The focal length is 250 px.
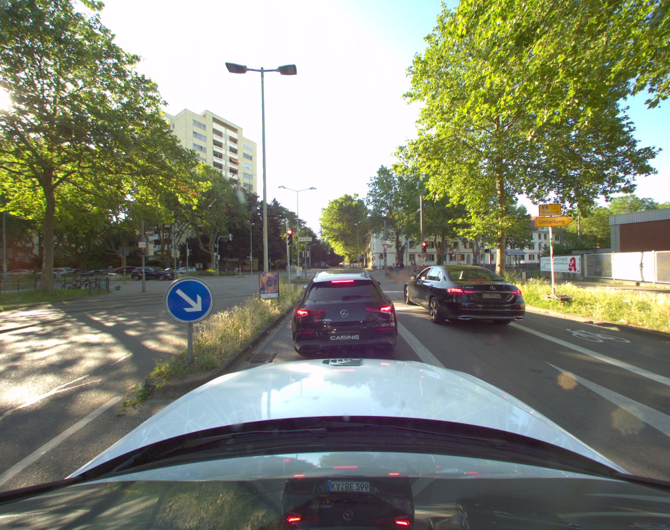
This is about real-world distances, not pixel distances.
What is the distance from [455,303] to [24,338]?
10096 mm

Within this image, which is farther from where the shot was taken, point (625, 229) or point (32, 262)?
point (32, 262)

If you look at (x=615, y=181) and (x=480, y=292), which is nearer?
(x=480, y=292)

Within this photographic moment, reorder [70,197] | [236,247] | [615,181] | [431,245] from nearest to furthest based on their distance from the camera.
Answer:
[615,181], [70,197], [236,247], [431,245]

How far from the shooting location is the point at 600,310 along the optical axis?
6.89m

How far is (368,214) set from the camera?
161 feet

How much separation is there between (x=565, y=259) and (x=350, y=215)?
46174 millimetres

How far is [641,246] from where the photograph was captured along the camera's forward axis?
19185 mm

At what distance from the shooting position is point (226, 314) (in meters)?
5.51

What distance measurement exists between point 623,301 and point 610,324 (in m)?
3.14

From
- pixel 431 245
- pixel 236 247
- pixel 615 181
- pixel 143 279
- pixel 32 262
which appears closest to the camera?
pixel 615 181

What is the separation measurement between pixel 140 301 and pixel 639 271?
999 inches

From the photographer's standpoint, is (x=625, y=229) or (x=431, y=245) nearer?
(x=625, y=229)

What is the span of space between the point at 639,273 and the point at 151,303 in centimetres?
2427

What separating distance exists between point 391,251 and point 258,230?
30.6m

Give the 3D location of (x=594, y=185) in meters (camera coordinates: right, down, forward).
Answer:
(13.35, -4.02, 13.15)

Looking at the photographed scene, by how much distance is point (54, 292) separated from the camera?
1372 cm

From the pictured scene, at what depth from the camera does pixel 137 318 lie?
8.12 metres

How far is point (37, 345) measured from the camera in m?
5.42

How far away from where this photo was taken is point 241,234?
53835 mm

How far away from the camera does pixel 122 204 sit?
602 inches

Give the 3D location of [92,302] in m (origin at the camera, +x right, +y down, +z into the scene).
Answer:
(-11.97, 1.84, 12.12)

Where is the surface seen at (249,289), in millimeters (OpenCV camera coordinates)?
(-6177, 1743, 17087)
